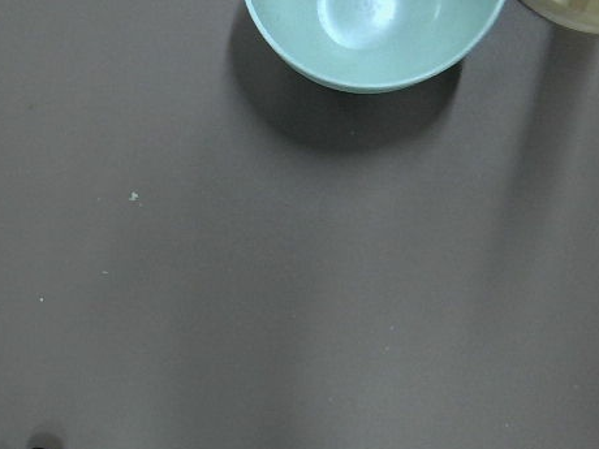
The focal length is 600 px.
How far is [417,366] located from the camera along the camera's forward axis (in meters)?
0.35

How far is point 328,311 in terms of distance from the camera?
1.150 ft

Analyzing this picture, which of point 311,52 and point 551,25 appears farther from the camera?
point 551,25

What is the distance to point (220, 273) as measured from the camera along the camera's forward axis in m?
0.35

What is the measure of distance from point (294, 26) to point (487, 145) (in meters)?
0.13

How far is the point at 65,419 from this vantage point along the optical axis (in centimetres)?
34.7

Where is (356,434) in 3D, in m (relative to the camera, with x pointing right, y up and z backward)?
(0.032, -0.120, -0.345)

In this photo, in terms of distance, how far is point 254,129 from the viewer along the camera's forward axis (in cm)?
36.0

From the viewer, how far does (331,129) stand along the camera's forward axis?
1.180ft

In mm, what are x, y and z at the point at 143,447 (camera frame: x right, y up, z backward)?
(-92, -131, -345)

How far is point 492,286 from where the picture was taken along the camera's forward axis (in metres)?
0.35

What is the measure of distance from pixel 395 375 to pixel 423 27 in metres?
0.20

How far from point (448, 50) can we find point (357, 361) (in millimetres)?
176

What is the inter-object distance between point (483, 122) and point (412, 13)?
0.07m

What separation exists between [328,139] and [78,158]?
15.2 centimetres

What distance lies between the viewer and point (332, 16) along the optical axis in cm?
35.7

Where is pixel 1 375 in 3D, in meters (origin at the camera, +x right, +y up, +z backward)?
(-0.180, -0.091, -0.349)

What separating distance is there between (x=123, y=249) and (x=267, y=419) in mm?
132

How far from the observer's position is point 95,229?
1.169 ft

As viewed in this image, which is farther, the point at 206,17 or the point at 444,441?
the point at 206,17
